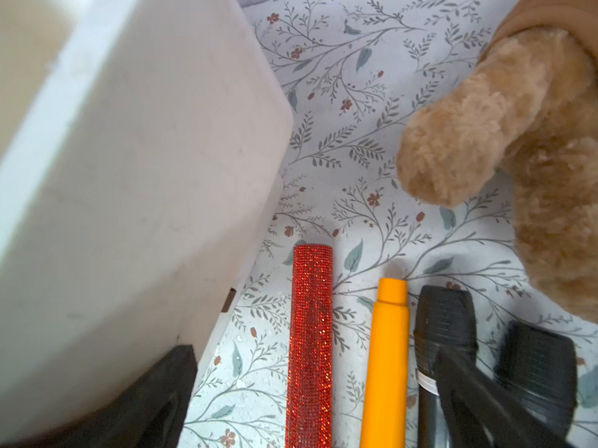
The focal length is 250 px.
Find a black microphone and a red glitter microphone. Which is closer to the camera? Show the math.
Black microphone: pixel (446, 325), depth ≈ 18.5 cm
Red glitter microphone: pixel (308, 409), depth ≈ 20.5 cm
Compare the depths: 18.5 < 20.5
Answer: black microphone
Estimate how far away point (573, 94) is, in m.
0.166
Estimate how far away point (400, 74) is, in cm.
28.6
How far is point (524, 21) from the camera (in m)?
0.174
